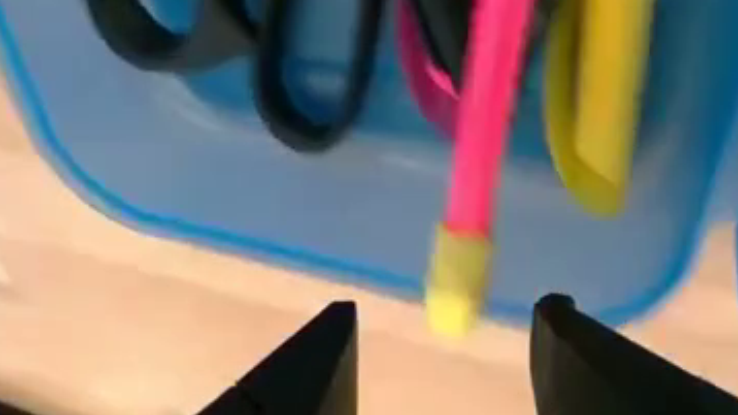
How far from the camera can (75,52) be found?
7.92 inches

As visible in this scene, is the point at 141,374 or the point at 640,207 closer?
the point at 640,207

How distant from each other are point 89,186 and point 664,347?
0.201 meters

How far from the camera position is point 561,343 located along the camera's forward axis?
0.290 feet

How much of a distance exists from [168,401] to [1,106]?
0.562 ft

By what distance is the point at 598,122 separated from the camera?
0.120 m

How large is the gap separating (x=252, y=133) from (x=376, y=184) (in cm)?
3.9

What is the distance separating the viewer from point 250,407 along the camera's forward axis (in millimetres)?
70

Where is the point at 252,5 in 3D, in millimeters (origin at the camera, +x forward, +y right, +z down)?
(153, -27, -46)

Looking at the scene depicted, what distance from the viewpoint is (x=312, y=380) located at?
77 millimetres

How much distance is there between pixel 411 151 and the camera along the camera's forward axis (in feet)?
0.566

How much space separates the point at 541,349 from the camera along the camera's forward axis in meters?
0.098

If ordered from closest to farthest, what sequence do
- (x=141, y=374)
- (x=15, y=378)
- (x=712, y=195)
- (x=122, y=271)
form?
1. (x=712, y=195)
2. (x=122, y=271)
3. (x=141, y=374)
4. (x=15, y=378)

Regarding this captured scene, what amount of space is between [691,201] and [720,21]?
0.138 feet

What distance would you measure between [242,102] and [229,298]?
9.6cm

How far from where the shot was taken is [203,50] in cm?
15.6

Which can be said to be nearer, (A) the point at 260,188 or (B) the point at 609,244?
(B) the point at 609,244

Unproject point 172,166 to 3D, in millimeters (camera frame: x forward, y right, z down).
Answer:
(219, -64, -14)

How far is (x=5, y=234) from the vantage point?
0.989 feet

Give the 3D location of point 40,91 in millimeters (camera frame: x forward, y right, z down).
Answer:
(222, -110, -38)

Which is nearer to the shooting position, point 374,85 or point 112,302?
point 374,85

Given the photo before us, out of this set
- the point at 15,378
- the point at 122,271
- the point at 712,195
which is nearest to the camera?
the point at 712,195

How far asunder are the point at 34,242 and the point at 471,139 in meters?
0.249
